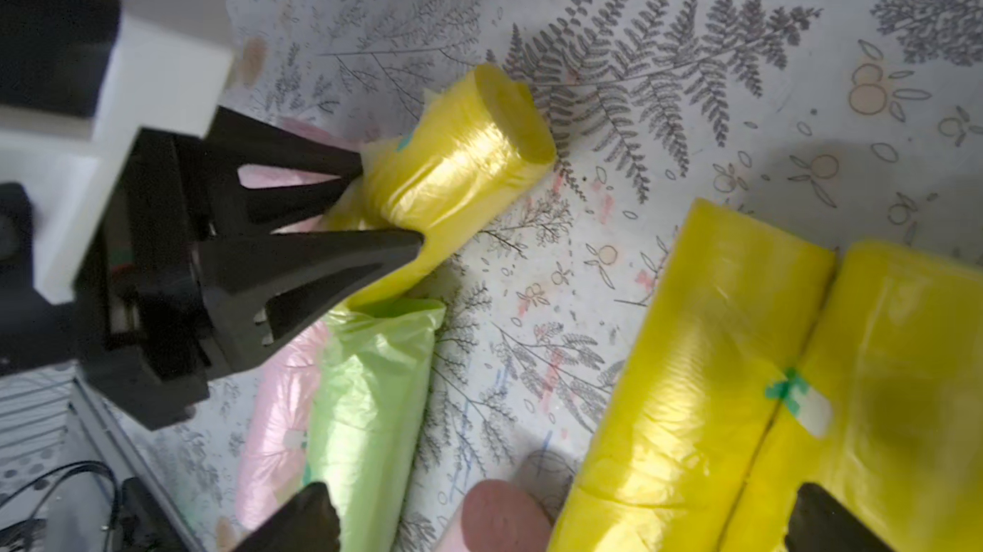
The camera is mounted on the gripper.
With +z pointing forward from the camera, does the yellow roll at x=741, y=287 have the lesser z coordinate compared with the green roll at x=376, y=355?
A. no
B. yes
B.

Seen from the wrist camera, if a straight sideways move brings the gripper against the green roll at x=376, y=355, which side of the green roll at x=376, y=355, right or left, stays untouched?
A. left
B. right
A.

If columns are counted from the image's right edge, is the green roll at x=376, y=355's column number minus the yellow roll at x=741, y=287's positive or negative?
A. negative
B. positive
B.

